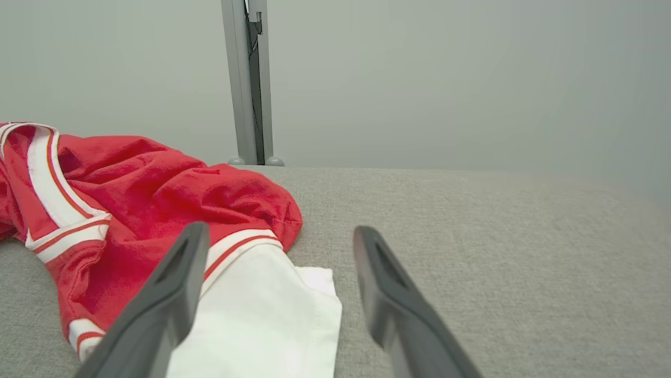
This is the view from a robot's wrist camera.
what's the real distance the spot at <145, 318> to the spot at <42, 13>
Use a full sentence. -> The Euclidean distance from the spot at <145, 318> to the spot at <42, 13> measures 0.796 metres.
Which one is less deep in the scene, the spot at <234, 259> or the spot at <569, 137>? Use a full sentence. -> The spot at <234, 259> and the spot at <569, 137> differ in depth, and the closer of them is the spot at <234, 259>.
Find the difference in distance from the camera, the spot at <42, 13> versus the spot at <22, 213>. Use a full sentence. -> In this image, the spot at <42, 13> is behind the spot at <22, 213> by roughly 0.372 metres.
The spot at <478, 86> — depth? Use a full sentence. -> The spot at <478, 86> is at a depth of 0.681 metres.
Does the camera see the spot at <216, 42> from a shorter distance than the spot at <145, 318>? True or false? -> False.
